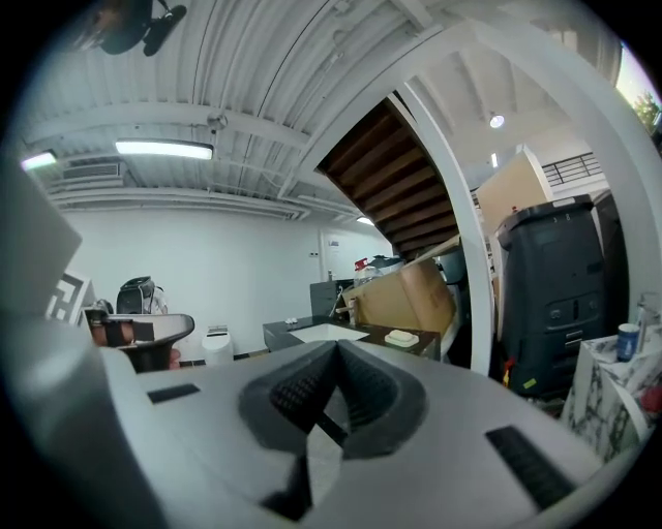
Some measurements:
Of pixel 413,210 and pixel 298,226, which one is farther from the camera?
pixel 298,226
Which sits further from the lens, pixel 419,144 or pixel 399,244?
pixel 399,244
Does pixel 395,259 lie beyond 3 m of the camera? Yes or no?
No
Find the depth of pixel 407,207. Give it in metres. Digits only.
2.12
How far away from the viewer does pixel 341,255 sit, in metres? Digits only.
3.98
